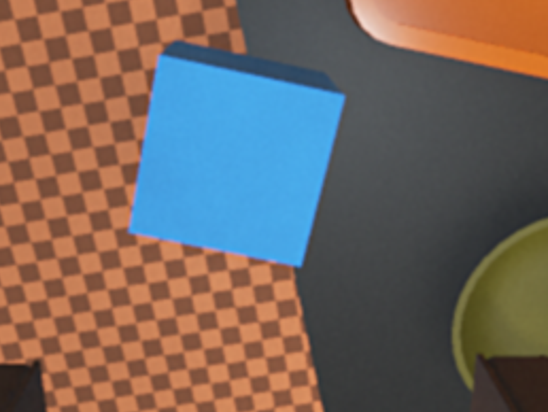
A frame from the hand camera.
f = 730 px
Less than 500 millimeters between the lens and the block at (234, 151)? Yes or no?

Yes.

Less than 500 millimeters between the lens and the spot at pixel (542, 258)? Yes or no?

Yes.

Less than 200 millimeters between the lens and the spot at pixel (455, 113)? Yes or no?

No.

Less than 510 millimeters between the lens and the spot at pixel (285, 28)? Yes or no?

Yes.

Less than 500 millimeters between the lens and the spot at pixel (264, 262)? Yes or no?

Yes.

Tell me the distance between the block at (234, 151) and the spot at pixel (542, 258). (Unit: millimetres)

Roughly 144 millimeters.

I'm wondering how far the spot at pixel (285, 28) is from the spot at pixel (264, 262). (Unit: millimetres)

Roughly 92 millimeters.

